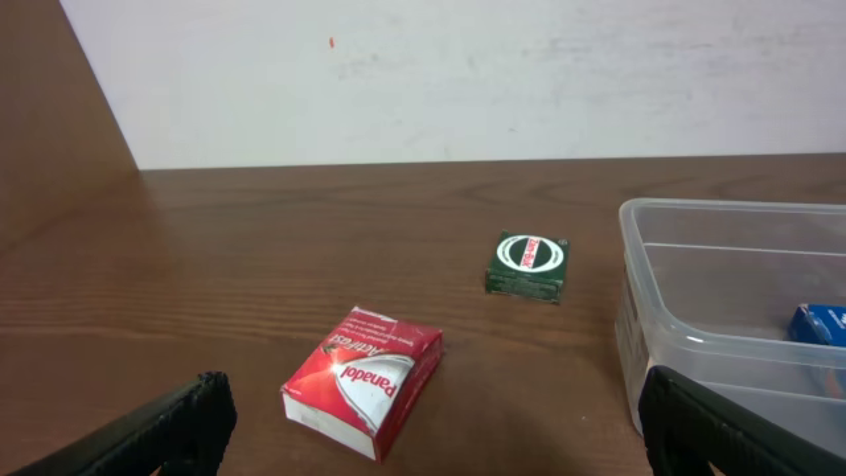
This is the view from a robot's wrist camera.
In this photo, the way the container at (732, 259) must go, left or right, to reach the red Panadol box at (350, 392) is left.
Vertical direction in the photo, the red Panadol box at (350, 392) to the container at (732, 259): up.
